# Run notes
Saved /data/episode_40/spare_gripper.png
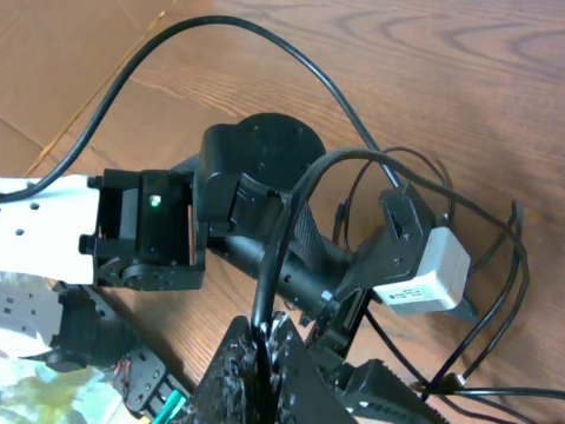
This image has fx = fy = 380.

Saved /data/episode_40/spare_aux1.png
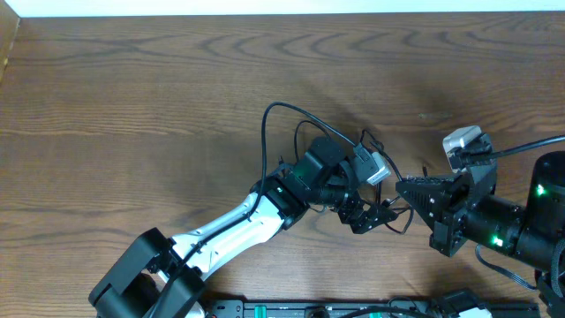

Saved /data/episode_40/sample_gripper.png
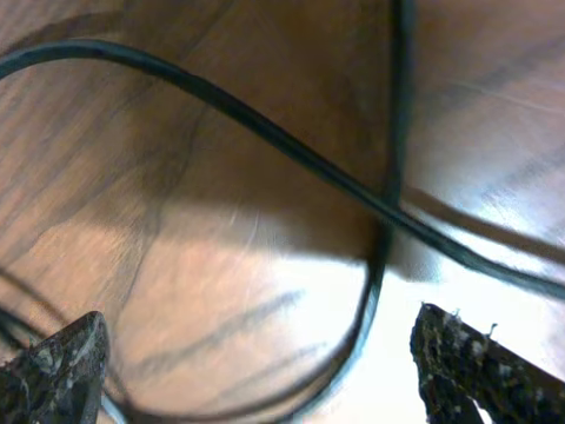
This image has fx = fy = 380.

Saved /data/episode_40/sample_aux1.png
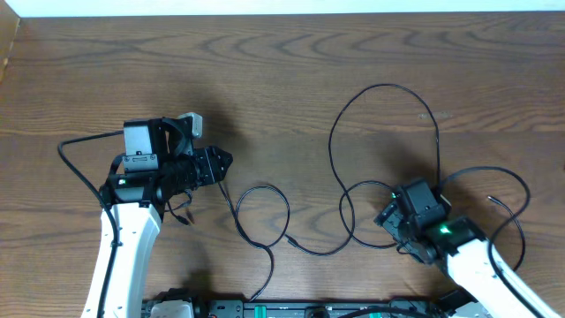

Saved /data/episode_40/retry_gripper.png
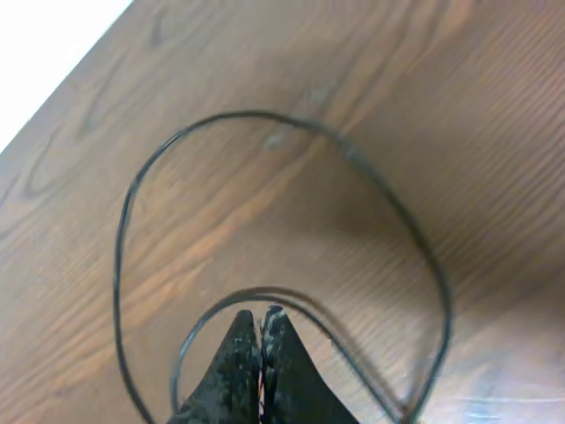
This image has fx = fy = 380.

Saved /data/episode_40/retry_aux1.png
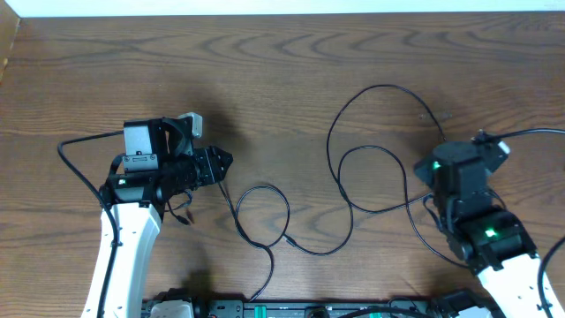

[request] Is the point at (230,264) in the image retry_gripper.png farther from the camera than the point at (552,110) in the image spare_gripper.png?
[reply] no
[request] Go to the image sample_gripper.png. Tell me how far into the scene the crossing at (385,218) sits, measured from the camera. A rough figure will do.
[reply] roughly 4 in
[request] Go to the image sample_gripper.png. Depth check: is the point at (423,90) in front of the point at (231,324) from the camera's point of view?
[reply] yes
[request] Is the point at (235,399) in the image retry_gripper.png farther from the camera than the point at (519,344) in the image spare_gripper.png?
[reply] no
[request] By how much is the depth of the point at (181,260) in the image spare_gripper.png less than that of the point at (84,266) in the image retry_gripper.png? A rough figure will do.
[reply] 5 in
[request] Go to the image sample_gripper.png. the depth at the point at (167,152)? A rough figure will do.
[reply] roughly 4 in
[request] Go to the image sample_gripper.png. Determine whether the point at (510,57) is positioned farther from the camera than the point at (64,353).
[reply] yes
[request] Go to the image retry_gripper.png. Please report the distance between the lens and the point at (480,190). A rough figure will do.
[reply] roughly 10 in
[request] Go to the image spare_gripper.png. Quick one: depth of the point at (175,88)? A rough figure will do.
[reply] roughly 31 in
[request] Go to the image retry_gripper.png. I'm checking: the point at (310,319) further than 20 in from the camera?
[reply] no
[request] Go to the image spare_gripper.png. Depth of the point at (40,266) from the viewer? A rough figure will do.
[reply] roughly 9 in
